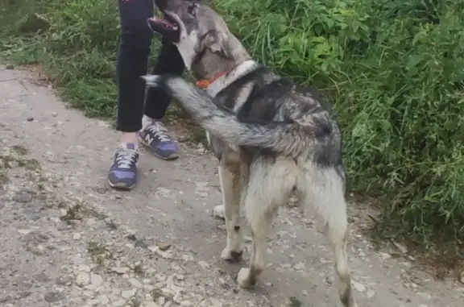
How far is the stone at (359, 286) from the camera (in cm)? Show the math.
Endpoints: (351, 282), (365, 289)
Actual size: about 7.3 cm
Size in pixels = sqrt((365 - 351)^2 + (289 - 282)^2) = 16 px
Focal length: about 660 px
Depth = focal length * actual size / size in pixels = 660 * 7.3 / 16 = 301.1 cm
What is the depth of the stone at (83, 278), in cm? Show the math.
Endpoints: (75, 278), (90, 278)
Actual size: about 6.0 cm
Size in pixels = 90 - 75 = 15 px
Depth = focal length * actual size / size in pixels = 660 * 6.0 / 15 = 264.0 cm
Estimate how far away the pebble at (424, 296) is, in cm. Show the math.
Endpoints: (417, 292), (431, 298)
Actual size: about 6.9 cm
Size in pixels = sqrt((431 - 417)^2 + (298 - 292)^2) = 15 px
Depth = focal length * actual size / size in pixels = 660 * 6.9 / 15 = 303.6 cm
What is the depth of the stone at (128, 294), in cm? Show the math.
Endpoints: (121, 295), (136, 291)
Actual size: about 6.2 cm
Size in pixels = sqrt((136 - 121)^2 + (295 - 291)^2) = 16 px
Depth = focal length * actual size / size in pixels = 660 * 6.2 / 16 = 255.8 cm
